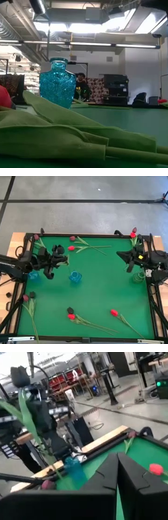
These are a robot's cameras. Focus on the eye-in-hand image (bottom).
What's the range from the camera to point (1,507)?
~0.038m.
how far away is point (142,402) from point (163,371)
~0.832m.
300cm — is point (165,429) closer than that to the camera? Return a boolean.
True
